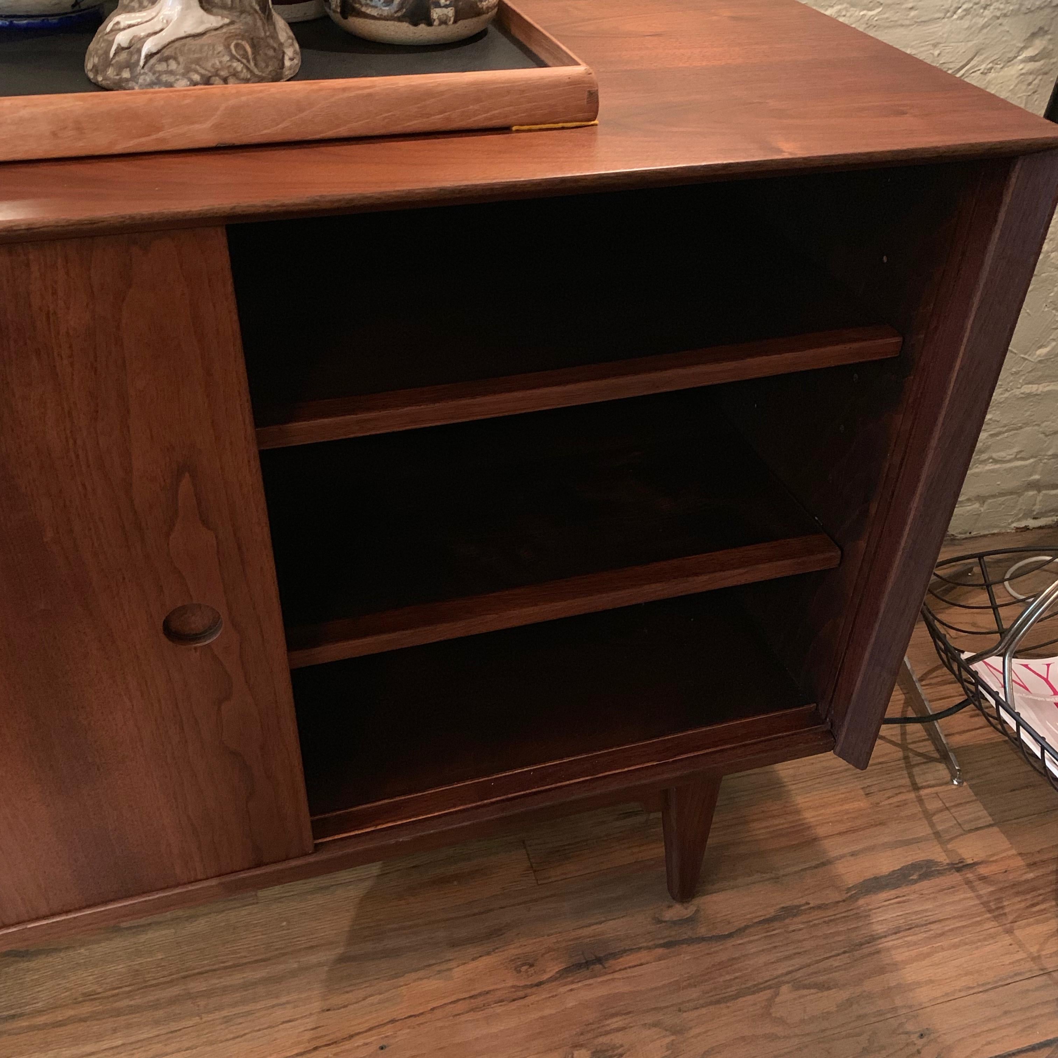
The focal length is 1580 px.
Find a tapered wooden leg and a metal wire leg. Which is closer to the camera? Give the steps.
Tapered wooden leg: at (687, 833), depth ≈ 171.4 cm
Metal wire leg: at (930, 728), depth ≈ 199.8 cm
Depths: 171.4 < 199.8
Closer: tapered wooden leg
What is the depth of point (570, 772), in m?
1.58
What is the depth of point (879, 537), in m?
1.50
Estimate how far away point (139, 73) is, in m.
1.25
